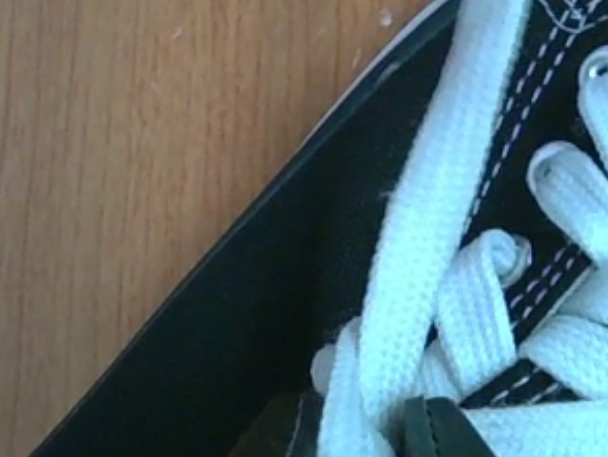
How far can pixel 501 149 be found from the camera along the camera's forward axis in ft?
0.411

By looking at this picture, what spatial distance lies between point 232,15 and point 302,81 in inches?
0.86

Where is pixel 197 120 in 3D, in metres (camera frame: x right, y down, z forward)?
(-0.022, -0.023, 0.171)

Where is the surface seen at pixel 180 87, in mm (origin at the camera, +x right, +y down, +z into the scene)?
(-26, -30, 172)

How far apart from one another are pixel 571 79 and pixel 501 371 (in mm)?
47

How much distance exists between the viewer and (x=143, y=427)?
0.134m

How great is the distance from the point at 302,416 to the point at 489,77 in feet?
0.173

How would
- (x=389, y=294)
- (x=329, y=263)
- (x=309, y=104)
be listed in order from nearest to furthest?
1. (x=389, y=294)
2. (x=329, y=263)
3. (x=309, y=104)

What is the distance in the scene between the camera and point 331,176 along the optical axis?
0.135 m

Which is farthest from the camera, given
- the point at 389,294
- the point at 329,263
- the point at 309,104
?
the point at 309,104

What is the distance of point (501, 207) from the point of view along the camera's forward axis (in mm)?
121

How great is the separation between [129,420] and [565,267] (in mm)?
73

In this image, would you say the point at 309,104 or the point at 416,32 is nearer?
the point at 416,32

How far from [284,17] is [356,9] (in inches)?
0.61

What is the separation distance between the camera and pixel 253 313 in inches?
5.28

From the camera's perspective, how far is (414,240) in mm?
103

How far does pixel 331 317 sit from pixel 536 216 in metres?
0.036

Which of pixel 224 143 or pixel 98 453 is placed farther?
pixel 224 143

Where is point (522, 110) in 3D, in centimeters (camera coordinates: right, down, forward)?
(3.5, -1.9, 12.5)

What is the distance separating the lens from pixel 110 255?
171mm

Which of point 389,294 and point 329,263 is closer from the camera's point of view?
point 389,294

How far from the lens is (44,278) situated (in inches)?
6.83

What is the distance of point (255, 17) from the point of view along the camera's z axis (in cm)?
17.1
